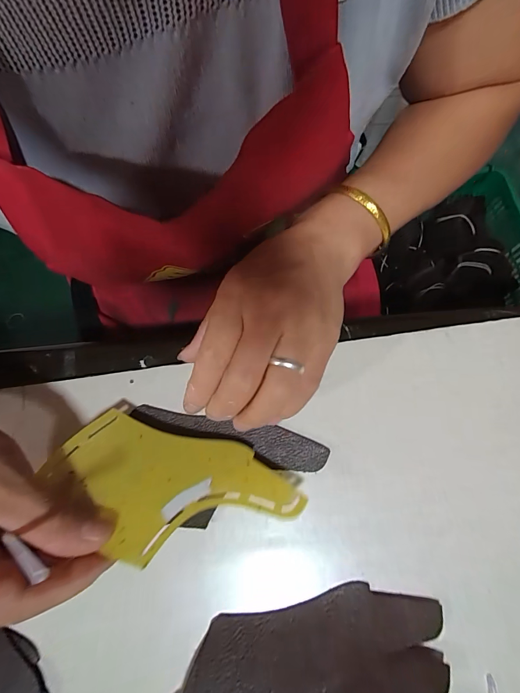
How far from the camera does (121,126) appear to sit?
0.17 metres

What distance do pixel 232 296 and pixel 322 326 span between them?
55 millimetres

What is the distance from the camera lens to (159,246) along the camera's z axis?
0.20 m

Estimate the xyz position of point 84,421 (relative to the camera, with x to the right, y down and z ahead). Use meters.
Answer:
(-0.127, 0.054, 0.240)

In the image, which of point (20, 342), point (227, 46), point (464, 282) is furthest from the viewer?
point (464, 282)

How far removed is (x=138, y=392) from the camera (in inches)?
9.64

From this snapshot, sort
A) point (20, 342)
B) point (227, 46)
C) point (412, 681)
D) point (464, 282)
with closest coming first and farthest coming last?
point (227, 46)
point (412, 681)
point (20, 342)
point (464, 282)

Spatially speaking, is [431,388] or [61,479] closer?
[61,479]

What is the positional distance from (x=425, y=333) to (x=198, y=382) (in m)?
0.17

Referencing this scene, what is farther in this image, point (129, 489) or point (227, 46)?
point (129, 489)

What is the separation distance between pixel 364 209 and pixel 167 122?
0.436 feet

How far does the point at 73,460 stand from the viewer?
0.660 feet

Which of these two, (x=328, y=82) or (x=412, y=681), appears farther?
(x=412, y=681)

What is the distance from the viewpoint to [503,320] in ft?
0.83

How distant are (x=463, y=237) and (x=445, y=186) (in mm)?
735

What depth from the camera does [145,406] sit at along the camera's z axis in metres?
0.24

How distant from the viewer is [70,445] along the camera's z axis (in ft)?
0.67

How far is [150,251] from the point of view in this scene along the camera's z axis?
0.669 ft

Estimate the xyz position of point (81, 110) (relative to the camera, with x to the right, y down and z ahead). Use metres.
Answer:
(-0.086, -0.114, 0.161)

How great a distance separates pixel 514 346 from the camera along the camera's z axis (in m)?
0.25

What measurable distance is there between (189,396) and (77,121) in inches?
5.98

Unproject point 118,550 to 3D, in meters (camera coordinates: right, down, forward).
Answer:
(-0.075, 0.109, 0.178)

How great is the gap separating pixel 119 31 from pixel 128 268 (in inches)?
4.65
